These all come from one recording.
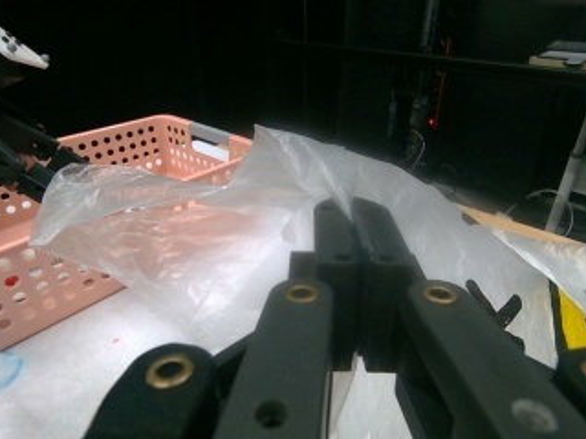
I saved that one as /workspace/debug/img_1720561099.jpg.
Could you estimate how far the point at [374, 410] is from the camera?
24.1 centimetres
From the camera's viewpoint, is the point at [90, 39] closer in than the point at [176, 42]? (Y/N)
Y
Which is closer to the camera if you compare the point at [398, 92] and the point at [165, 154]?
The point at [165, 154]
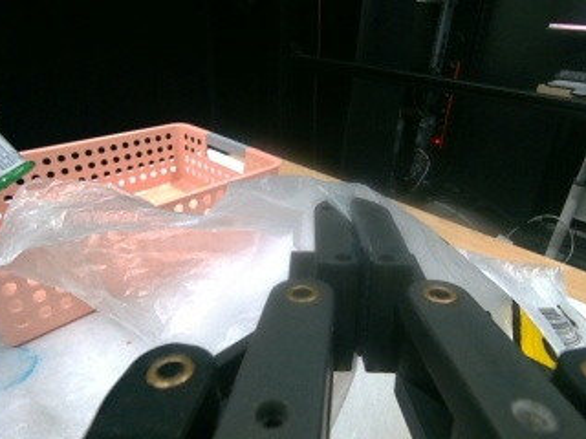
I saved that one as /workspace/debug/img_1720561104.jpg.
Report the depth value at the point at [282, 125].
160.6 centimetres
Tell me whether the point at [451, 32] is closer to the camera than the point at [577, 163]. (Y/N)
N
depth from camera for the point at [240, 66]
145.6 centimetres
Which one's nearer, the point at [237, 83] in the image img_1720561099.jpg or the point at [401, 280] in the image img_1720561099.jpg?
The point at [401, 280] in the image img_1720561099.jpg
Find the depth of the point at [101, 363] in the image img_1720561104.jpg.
29.6 centimetres
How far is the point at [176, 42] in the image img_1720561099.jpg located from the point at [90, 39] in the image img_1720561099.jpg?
27.9 centimetres
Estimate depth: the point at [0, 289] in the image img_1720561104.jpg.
28.3 centimetres
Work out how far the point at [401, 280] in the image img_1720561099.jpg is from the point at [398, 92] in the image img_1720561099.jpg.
189.3 centimetres
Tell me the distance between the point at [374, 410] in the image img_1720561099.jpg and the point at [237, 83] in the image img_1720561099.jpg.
142.4 centimetres
